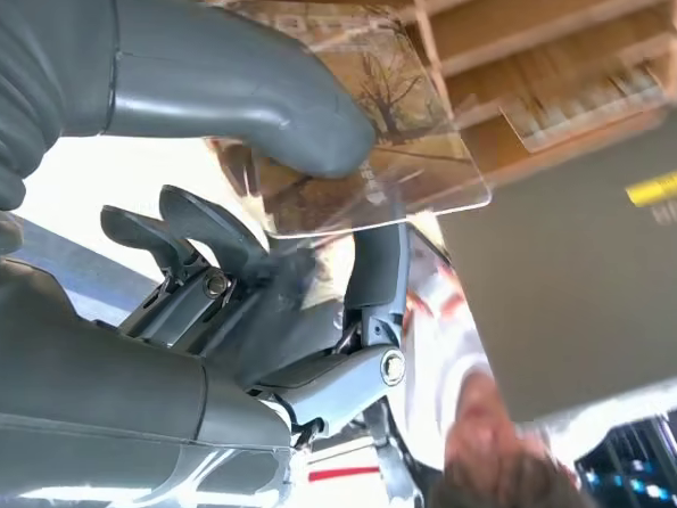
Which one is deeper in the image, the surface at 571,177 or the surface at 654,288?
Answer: Probably the surface at 571,177.
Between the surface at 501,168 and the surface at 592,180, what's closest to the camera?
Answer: The surface at 501,168, it seems.
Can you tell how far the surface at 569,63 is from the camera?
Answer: Roughly 20.3cm.
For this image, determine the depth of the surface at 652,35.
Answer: I'd estimate 19.4cm.
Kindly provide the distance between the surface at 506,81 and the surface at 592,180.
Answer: About 19.7cm, straight-line.
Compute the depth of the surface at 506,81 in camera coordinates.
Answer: 20.9cm.
